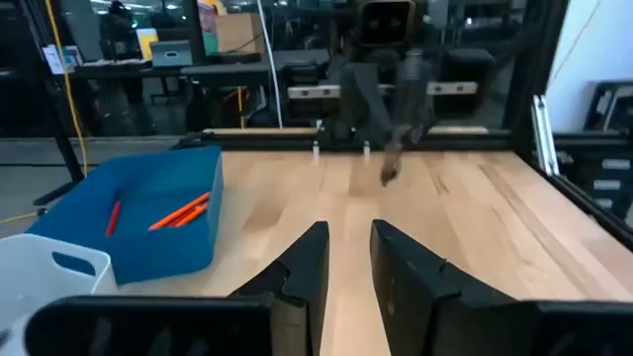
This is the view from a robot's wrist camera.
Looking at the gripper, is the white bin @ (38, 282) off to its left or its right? Left
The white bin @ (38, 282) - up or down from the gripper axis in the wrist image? Down
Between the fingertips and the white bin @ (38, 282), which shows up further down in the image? The white bin @ (38, 282)
